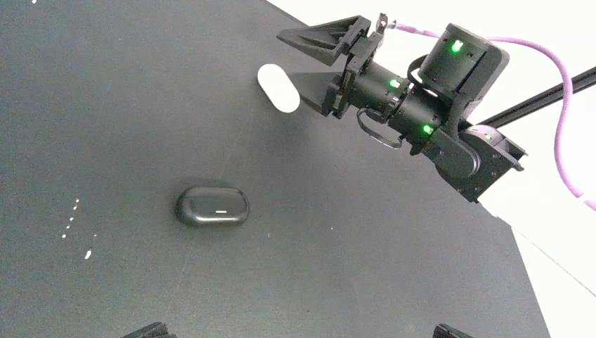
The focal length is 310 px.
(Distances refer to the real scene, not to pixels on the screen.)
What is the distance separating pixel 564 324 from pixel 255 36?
85.2 centimetres

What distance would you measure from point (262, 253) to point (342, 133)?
23.1cm

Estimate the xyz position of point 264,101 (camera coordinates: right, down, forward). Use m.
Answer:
(-0.045, -0.088, 0.384)

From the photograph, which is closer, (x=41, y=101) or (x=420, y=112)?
(x=41, y=101)

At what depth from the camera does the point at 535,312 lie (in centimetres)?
62.6

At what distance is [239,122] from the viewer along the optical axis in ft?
1.14

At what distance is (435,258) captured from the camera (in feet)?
1.58

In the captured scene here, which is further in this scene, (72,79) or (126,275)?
(72,79)

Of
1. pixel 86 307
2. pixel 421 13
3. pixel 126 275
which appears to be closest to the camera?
pixel 86 307

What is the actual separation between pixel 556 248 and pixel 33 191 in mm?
434

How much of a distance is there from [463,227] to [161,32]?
0.58 meters

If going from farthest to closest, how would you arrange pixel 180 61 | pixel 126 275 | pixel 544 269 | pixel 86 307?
pixel 544 269 → pixel 180 61 → pixel 126 275 → pixel 86 307

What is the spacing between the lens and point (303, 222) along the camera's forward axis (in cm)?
34.8

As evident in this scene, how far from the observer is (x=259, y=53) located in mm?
415

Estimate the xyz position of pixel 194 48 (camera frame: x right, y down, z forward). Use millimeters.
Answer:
(-122, -141, 350)

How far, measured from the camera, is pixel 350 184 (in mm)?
422

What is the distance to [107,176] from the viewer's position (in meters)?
0.24

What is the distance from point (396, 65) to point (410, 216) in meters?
0.35

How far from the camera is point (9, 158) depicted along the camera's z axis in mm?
212

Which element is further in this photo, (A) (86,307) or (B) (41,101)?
(B) (41,101)

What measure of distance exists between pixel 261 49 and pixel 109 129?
236mm

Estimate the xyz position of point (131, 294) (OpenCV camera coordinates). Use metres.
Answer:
(-0.125, 0.091, 0.224)

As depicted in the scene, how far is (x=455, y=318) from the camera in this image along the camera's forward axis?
45.2 centimetres
